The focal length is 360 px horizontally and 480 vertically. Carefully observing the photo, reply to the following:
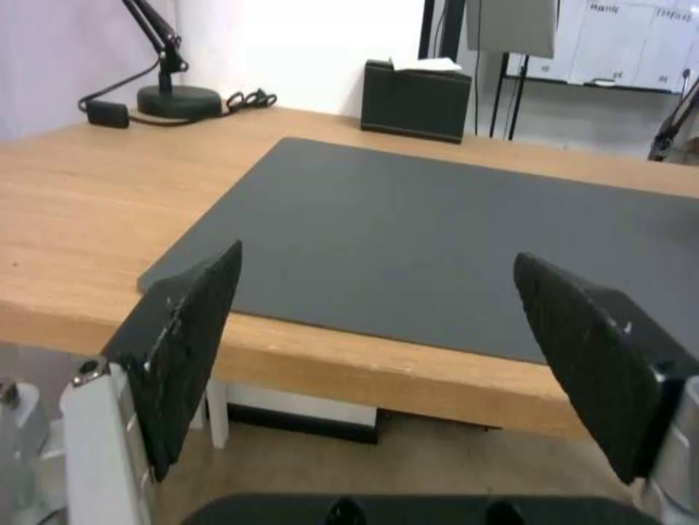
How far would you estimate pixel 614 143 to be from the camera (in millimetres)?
2801

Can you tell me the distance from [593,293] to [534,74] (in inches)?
115.27

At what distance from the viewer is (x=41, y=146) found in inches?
16.63

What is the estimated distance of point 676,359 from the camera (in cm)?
7.4

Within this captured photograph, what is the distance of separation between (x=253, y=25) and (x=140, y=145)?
0.383 meters

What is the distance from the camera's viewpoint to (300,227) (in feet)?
1.079

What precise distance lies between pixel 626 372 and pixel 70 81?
0.991 m

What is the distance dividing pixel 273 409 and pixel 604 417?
4.128ft

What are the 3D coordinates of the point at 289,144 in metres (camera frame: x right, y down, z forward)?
(-0.090, -0.134, 0.533)

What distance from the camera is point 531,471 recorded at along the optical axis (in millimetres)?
1216

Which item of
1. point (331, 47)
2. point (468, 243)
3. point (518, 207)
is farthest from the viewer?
point (331, 47)

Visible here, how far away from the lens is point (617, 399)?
0.081 metres

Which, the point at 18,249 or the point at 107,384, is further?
the point at 18,249

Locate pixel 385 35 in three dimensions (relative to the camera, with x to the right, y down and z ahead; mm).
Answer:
(74, -356, 735)

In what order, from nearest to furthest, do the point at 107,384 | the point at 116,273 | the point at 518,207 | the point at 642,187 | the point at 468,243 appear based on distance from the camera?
the point at 107,384 < the point at 116,273 < the point at 468,243 < the point at 518,207 < the point at 642,187

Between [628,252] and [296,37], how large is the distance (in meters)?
0.650

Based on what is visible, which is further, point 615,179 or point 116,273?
point 615,179

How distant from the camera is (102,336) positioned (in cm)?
22.0

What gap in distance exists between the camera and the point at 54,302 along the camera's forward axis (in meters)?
0.220

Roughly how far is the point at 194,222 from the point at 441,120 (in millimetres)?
496

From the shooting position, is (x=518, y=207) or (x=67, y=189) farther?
(x=518, y=207)

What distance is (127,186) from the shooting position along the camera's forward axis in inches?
14.26

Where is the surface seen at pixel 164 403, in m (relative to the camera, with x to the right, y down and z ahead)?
(-0.043, 0.024, 0.082)
